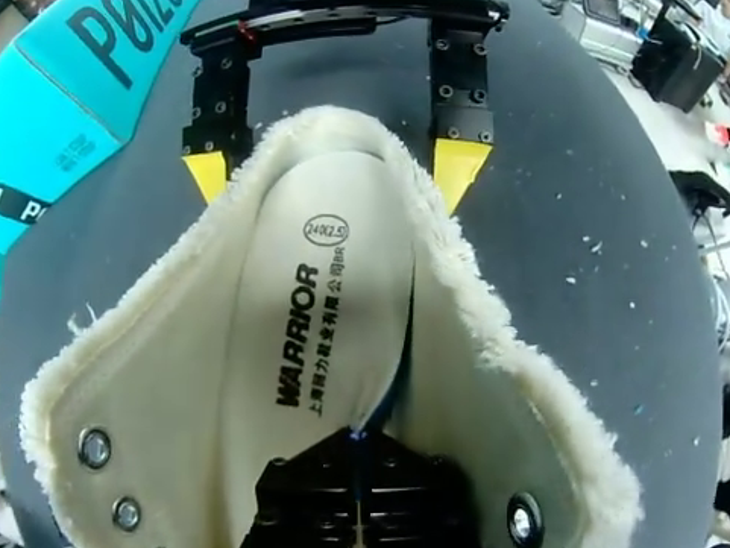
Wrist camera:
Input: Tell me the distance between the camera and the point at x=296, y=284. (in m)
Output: 0.11m from the camera.
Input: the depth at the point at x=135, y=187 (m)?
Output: It's 0.18m away.
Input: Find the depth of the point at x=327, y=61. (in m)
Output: About 0.19m from the camera.
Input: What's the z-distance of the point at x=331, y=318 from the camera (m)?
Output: 0.11m or so.
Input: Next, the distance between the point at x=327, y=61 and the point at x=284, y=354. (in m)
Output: Around 0.20m.
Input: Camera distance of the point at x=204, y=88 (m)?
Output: It's roughly 0.11m from the lens.
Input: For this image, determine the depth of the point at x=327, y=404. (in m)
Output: 0.10m from the camera.
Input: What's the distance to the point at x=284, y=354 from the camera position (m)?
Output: I'd say 0.10m.
